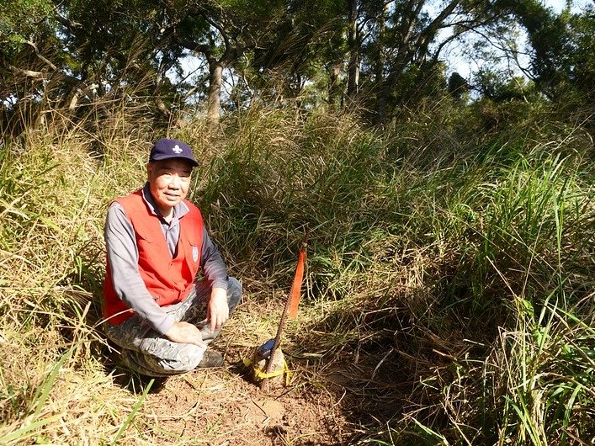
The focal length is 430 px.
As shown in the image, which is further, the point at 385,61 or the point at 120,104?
the point at 385,61

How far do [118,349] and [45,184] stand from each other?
1.11m

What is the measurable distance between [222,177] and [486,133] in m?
2.09

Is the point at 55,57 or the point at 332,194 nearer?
the point at 332,194

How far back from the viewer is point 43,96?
2.75 metres

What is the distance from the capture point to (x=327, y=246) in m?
2.78

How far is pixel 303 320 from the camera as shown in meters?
2.48

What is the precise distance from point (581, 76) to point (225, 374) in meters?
4.45

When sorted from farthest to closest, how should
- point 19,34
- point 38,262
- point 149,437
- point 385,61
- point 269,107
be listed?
point 385,61 > point 19,34 > point 269,107 > point 38,262 > point 149,437

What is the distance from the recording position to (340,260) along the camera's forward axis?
8.78 feet

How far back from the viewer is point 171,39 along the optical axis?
708 centimetres

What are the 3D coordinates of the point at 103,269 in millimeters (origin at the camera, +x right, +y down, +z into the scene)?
(-1040, 251, 2306)

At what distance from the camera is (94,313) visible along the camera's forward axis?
215 cm

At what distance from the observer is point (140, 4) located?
20.6 ft

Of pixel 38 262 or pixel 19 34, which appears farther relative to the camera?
pixel 19 34

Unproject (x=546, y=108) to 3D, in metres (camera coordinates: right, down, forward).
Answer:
(1.97, -0.90, 3.37)

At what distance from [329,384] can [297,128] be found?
2.25m

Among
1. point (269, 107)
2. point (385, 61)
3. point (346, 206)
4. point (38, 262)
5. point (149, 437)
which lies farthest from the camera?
point (385, 61)

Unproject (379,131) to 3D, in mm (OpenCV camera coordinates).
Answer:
(758, -839, 3935)

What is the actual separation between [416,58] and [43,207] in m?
11.2

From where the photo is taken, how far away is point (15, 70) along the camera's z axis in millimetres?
2824

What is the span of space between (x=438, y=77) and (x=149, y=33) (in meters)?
4.44

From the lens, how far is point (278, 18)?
6.01m
